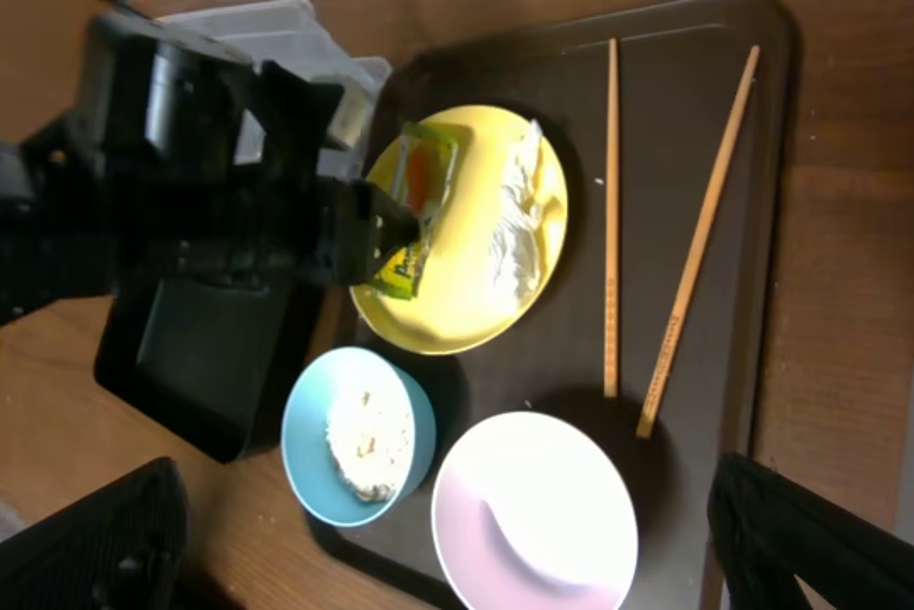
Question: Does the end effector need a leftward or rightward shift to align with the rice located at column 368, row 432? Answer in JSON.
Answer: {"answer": "left"}

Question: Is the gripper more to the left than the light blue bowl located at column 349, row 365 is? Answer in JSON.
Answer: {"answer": false}

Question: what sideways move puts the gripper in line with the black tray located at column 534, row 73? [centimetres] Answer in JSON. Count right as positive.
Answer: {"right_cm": 6.9}

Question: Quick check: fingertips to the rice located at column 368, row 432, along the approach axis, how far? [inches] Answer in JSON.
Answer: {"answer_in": 10.1}

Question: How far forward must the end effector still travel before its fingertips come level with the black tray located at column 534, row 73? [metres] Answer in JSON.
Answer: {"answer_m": 0.363}

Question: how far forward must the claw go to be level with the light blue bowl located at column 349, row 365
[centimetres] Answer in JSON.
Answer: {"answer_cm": 27.4}

